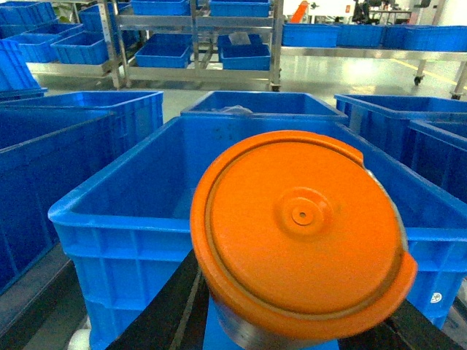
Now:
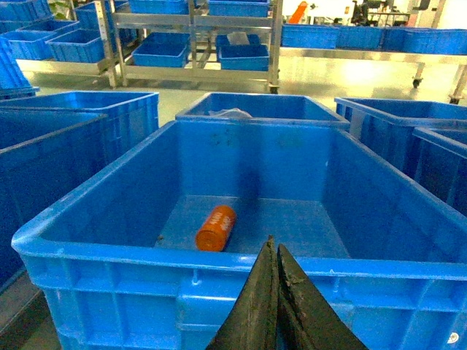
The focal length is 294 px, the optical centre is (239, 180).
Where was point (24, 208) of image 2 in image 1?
[43, 197]
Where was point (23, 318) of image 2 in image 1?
[47, 295]
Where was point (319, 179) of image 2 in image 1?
hidden
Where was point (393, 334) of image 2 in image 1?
hidden
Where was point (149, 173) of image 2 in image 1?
[158, 165]
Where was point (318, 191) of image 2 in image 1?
hidden
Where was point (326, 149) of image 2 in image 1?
hidden
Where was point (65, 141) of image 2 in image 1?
[78, 136]
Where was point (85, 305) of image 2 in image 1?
[111, 272]
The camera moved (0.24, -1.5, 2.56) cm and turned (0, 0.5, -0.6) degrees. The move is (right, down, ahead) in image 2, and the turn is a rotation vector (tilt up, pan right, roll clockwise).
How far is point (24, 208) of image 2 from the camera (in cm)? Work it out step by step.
Match in image 1: (43, 197)
Lens distortion: small
Corrected for the turn = (43, 197) rotated by (0, -0.5, 0.6) degrees = (39, 195)
Disparity in x = 39 - 24 = 15 px
Pixels from centre = 39 - 239 = -200 px
Depth = (focal length * move right - pixels from centre * move ahead) / disparity = (294 * 0.24 - (-200) * 2.56) / 15 = (70.56 - (-512)) / 15 = 582.56 / 15 = 38.8 cm
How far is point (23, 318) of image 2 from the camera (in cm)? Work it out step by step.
Match in image 1: (47, 295)
Lens distortion: small
Corrected for the turn = (47, 295) rotated by (0, -0.5, 0.6) degrees = (42, 294)
Disparity in y = 294 - 318 = -24 px
Pixels from centre = 294 - 180 = 114 px
Depth = (focal length * move down - pixels from centre * move ahead) / disparity = (294 * (-1.5) - 114 * 2.56) / (-24) = (-441 - 291.84) / (-24) = -732.84 / (-24) = 30.5 cm
